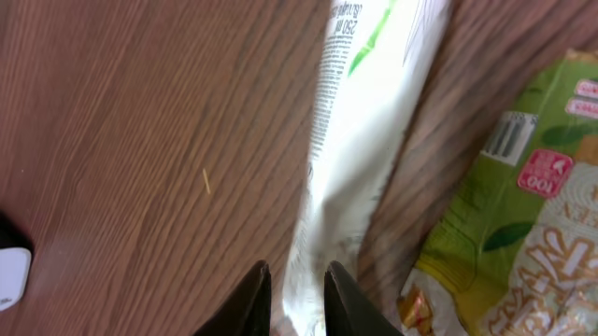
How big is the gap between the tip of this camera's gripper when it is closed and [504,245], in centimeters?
8.2

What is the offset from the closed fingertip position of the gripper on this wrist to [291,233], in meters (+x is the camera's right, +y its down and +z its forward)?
(-0.003, 0.008, 0.097)

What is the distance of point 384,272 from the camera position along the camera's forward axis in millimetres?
170

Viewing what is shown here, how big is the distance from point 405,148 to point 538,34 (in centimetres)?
7.4

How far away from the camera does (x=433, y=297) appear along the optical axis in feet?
0.457

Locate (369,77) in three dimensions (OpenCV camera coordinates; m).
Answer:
(0.033, -0.040, 0.136)

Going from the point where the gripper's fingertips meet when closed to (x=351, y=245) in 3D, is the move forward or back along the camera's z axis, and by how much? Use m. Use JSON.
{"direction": "forward", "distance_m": 0.072}

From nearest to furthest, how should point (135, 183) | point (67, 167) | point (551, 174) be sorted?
point (551, 174) → point (135, 183) → point (67, 167)

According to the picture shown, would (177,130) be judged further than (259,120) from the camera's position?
Yes

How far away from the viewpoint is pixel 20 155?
1.033 ft

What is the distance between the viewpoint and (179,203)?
8.98 inches

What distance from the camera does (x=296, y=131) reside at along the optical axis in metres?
0.184

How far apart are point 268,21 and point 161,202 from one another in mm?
155

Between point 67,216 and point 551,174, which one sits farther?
point 67,216

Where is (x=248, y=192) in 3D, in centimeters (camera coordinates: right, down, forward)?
(-3.2, 1.7, 20.2)

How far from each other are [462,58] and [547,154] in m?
0.062

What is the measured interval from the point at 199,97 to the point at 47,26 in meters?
0.191

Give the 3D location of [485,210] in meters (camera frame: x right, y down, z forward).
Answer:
(0.079, 0.018, 0.125)

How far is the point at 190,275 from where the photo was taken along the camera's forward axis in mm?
231

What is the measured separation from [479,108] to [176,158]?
0.196 metres

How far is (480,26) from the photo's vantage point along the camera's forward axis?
140 millimetres

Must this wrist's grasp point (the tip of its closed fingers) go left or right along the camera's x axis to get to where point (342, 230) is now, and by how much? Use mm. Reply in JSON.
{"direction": "right", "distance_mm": 25}

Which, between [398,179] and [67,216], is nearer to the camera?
[398,179]

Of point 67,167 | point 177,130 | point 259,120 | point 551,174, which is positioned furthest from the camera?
point 67,167

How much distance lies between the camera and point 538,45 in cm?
13.2

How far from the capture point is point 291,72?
18.2cm

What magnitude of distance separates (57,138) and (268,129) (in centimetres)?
22.9
